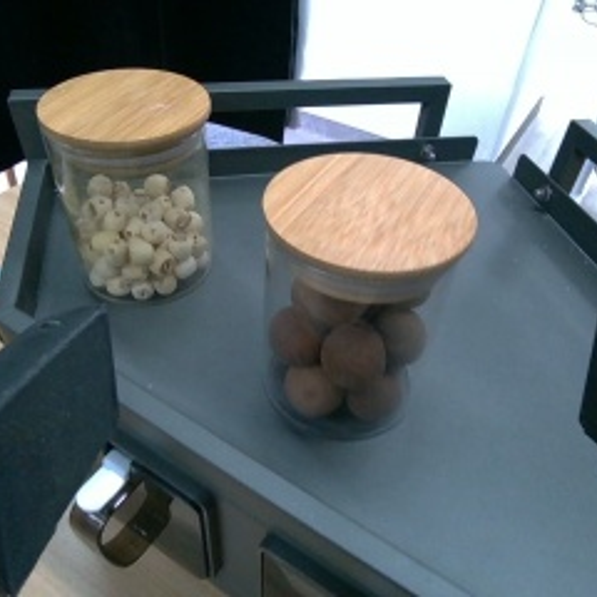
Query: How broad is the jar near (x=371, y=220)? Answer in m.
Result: 0.054 m
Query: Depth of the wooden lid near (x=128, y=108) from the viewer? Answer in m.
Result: 0.199 m
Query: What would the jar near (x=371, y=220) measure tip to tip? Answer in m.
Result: 0.098 m
